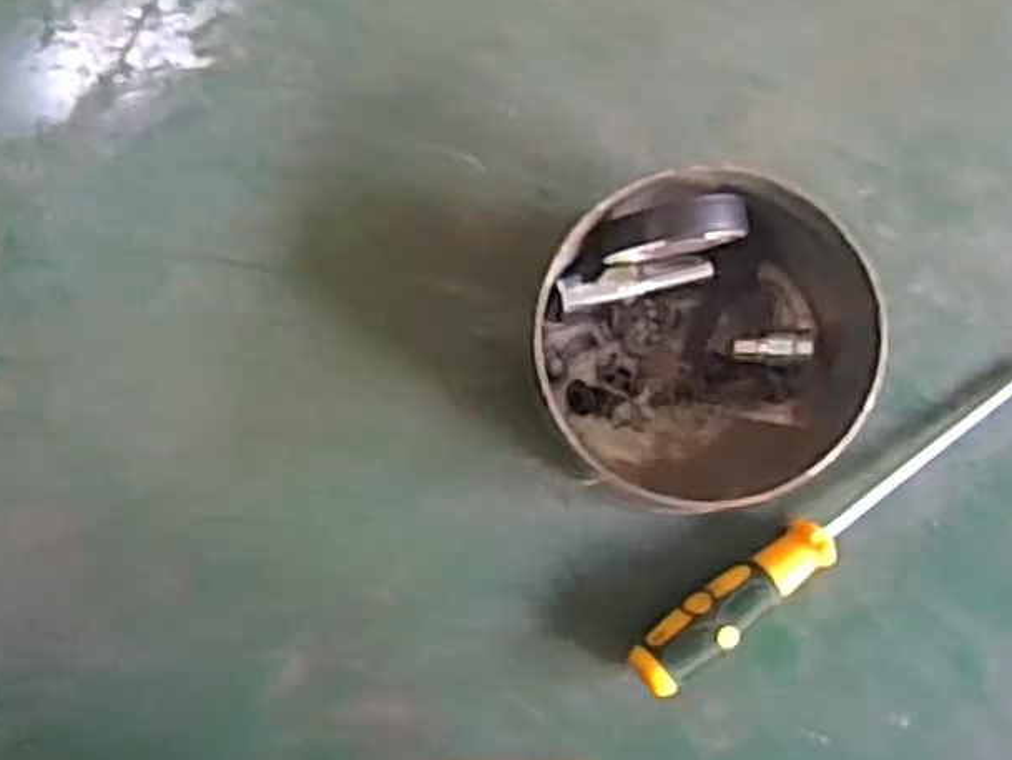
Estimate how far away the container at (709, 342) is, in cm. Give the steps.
Endpoints: (531, 342), (886, 342)
Physical span ≈ 16.8 cm
Span in pixels = 886 - 531 = 355 px
Focal length ≈ 1090 px
Depth = focal length · physical span / span in pixels = 1090 · 16.8 / 355 = 51.6 cm
